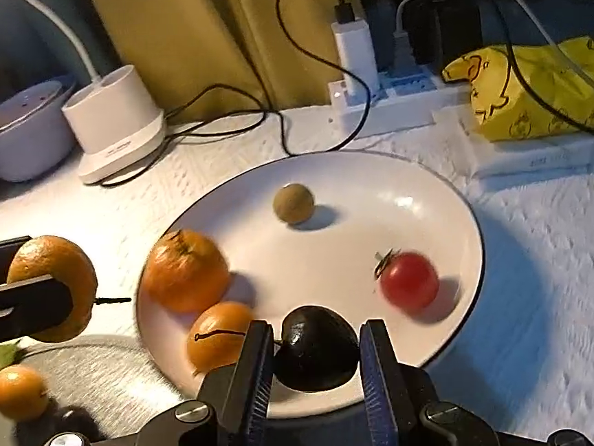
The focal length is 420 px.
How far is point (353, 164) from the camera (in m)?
0.263
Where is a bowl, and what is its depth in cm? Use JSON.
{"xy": [21, 136], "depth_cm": 35.8}
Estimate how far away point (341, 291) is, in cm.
21.4
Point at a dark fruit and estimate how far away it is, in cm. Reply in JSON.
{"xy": [316, 349], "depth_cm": 12.0}
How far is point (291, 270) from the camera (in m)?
0.233
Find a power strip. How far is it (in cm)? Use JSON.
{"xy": [388, 94], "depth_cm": 33.0}
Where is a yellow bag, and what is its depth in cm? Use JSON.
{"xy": [546, 94], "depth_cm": 22.5}
